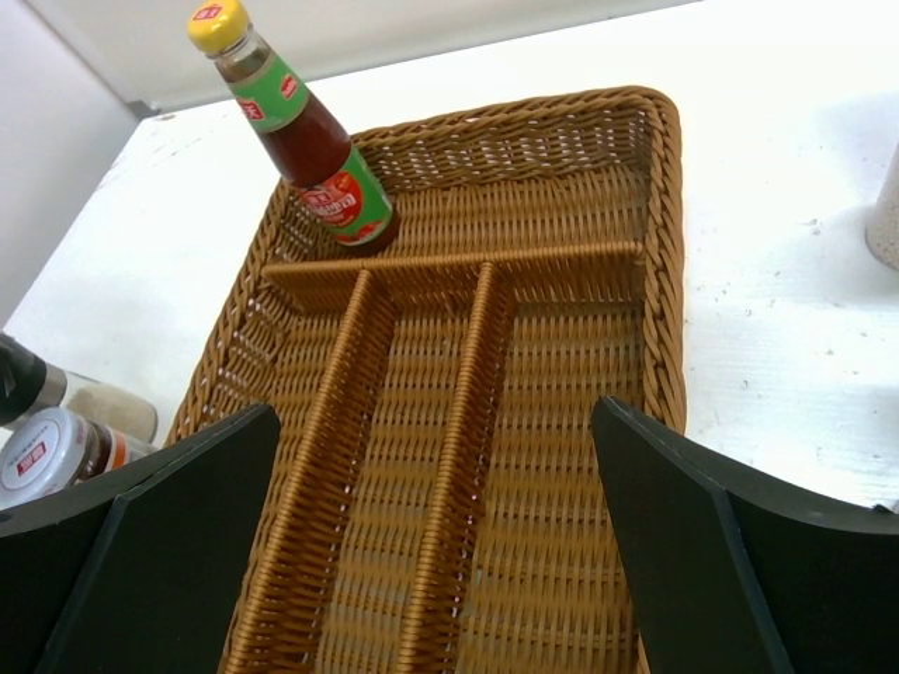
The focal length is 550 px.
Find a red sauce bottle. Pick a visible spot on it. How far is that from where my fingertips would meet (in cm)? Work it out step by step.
Where the fingertips would meet: at (433, 413), depth ≈ 14.9 cm
Red sauce bottle: at (311, 148), depth ≈ 34.6 cm
Ahead = object depth - fingertip depth = 34.6 - 14.9 = 19.7 cm
Right of the fingertips ≈ -8.3 cm
Down from the fingertips ≈ -14.1 cm
Straight-line distance = √(ahead² + right² + down²) = √(19.7² + (-8.3)² + (-14.1)²) = 25.6 cm
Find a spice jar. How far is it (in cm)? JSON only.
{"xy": [61, 450], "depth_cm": 31.9}
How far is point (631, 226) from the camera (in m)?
0.353
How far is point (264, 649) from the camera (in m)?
0.268
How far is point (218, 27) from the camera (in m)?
0.284
